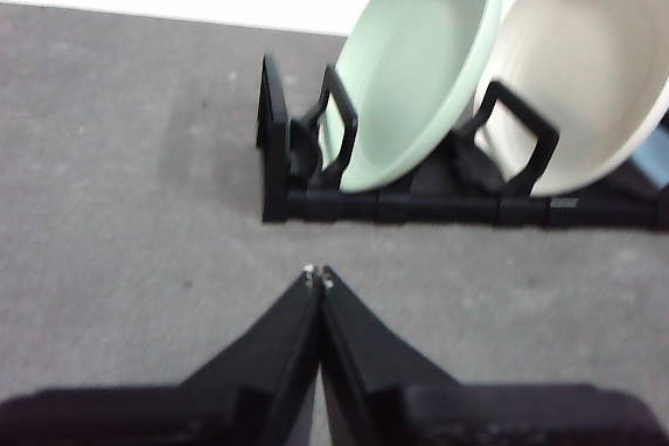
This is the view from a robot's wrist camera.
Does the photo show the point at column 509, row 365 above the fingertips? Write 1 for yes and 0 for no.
0.

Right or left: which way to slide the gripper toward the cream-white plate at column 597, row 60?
Right.

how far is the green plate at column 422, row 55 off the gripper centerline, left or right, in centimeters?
7.6cm to the right.

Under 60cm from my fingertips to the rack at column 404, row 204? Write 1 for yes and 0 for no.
1

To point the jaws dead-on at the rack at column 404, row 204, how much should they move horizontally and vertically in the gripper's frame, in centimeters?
6.2cm to the right, then 7.9cm down.

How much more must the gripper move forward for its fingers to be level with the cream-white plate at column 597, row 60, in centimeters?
29.6cm.

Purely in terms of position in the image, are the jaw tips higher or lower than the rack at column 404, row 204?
Lower.

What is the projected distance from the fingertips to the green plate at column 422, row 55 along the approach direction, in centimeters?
27.7cm.

